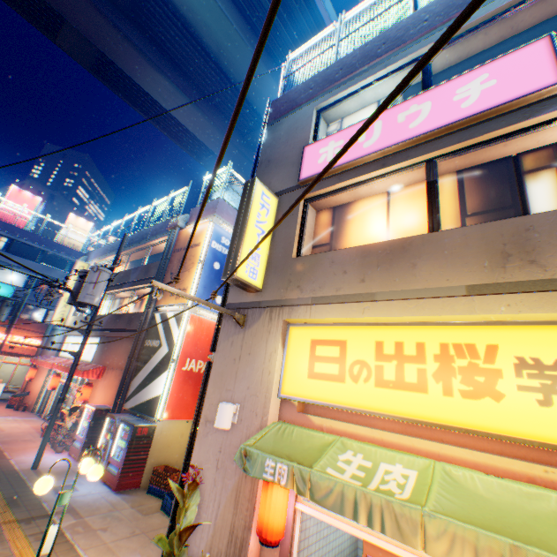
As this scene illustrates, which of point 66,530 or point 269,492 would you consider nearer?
point 269,492

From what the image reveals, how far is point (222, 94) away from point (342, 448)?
88.2 feet

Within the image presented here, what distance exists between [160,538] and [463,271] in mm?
6259

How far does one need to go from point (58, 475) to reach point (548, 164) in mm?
16117

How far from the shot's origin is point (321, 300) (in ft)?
17.3

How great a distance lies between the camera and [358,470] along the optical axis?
3628mm

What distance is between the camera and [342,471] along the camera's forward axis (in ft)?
11.8

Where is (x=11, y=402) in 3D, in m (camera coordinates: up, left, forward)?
(-8.66, 18.63, 19.75)

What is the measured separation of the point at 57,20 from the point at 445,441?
3211cm

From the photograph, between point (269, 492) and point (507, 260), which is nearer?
point (507, 260)

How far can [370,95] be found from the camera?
725 centimetres

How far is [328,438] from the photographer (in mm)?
4281

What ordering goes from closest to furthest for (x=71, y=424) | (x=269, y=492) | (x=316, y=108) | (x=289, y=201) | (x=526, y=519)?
(x=526, y=519) → (x=269, y=492) → (x=289, y=201) → (x=316, y=108) → (x=71, y=424)

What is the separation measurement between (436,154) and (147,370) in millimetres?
12880

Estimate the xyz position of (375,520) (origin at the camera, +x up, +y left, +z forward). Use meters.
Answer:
(-2.54, -1.02, 2.98)

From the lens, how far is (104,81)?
23963 millimetres

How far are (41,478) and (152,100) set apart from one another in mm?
28821

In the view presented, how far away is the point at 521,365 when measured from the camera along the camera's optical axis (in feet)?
11.1

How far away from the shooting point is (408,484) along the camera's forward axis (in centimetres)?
326

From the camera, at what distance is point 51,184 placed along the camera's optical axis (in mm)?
73322

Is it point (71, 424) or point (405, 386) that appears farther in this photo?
point (71, 424)

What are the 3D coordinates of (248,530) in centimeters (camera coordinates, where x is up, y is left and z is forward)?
(-400, 48, 451)

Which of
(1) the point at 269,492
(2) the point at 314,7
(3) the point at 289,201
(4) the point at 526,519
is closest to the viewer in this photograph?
(4) the point at 526,519
